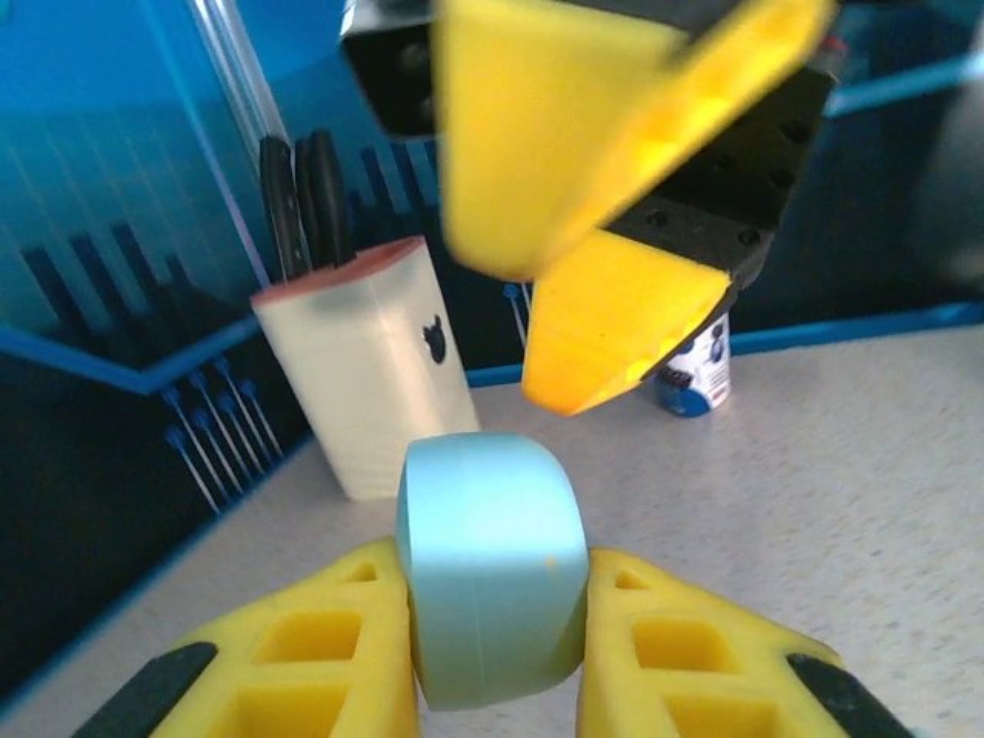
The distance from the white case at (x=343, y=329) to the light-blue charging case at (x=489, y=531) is 41.2 cm.
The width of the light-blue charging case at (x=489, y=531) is 2.4 cm.
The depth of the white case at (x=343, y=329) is 46.9 cm.
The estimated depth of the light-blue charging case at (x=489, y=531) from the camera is 7.7 cm.
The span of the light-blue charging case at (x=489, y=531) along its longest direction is 3.7 cm.
